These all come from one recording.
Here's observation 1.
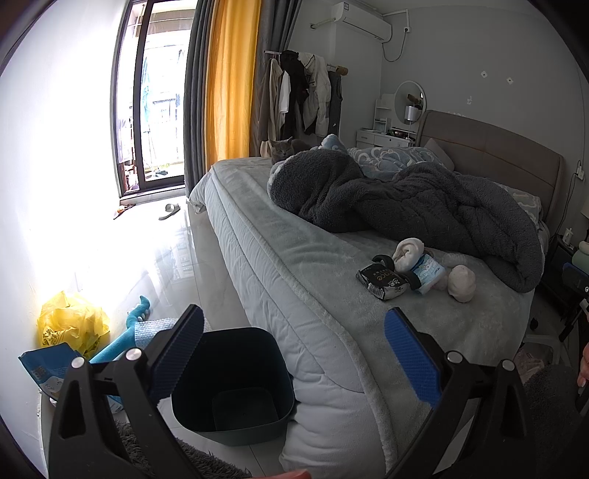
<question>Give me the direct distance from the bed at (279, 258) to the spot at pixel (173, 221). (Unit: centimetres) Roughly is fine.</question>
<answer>approx. 137 cm</answer>
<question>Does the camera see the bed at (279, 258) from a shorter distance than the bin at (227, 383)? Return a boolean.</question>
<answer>true</answer>
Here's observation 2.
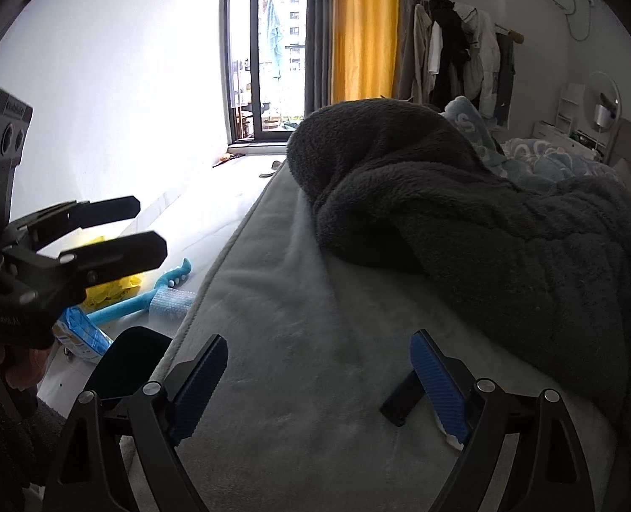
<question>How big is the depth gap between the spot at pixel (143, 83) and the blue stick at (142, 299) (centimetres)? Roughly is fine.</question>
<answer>approx. 18 cm</answer>
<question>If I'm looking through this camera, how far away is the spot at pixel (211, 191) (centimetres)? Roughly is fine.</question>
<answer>approx. 149 cm</answer>
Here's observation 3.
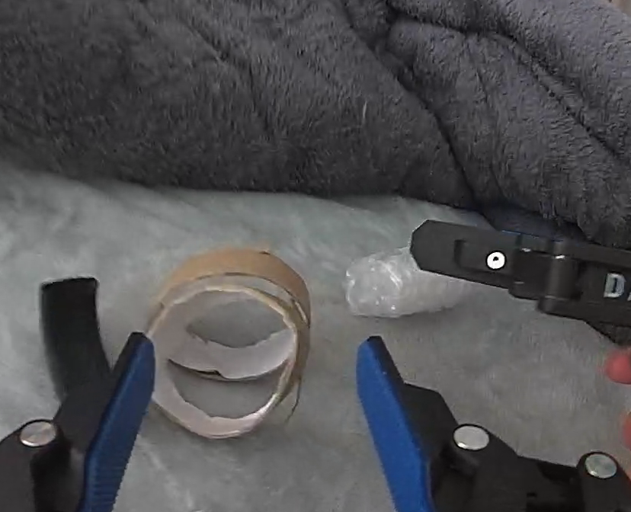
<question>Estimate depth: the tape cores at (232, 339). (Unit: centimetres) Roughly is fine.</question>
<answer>approx. 18 cm</answer>
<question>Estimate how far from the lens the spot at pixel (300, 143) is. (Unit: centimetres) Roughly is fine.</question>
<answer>approx. 25 cm</answer>
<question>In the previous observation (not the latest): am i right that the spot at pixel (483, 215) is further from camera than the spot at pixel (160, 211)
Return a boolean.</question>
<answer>false</answer>
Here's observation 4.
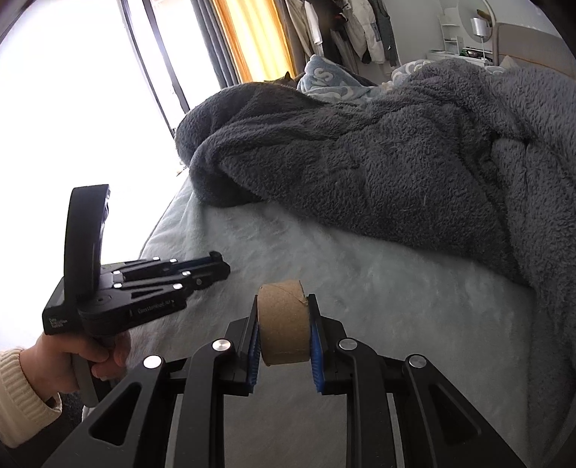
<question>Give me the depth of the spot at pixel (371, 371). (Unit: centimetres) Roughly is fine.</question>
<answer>approx. 6 cm</answer>
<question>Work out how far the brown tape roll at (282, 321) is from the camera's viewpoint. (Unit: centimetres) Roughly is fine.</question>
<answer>approx. 10 cm</answer>
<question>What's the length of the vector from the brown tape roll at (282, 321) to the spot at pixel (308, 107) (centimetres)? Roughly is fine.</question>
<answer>approx. 38 cm</answer>
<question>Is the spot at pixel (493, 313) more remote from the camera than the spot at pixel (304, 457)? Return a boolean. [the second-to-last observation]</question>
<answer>true</answer>
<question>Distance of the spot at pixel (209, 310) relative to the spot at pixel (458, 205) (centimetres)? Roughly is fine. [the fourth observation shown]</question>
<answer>approx. 26 cm</answer>
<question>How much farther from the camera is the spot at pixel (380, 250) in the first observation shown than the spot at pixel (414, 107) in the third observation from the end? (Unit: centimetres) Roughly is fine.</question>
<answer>19 cm</answer>
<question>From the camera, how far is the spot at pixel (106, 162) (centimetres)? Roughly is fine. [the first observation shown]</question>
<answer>approx. 138 cm</answer>
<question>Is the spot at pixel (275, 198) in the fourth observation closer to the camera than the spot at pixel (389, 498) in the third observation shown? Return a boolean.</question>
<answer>false</answer>
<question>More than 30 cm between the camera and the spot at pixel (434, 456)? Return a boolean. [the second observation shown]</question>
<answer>false</answer>
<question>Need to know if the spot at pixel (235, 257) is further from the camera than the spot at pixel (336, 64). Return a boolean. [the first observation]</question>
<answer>false</answer>
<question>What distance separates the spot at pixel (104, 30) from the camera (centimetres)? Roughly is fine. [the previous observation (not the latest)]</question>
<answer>approx. 18 cm</answer>
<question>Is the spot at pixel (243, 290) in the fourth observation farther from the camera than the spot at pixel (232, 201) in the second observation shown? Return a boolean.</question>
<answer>false</answer>
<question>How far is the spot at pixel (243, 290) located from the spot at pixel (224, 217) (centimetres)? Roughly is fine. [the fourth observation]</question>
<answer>approx. 15 cm</answer>
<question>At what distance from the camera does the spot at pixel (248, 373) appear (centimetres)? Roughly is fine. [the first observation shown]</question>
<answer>approx. 53 cm</answer>
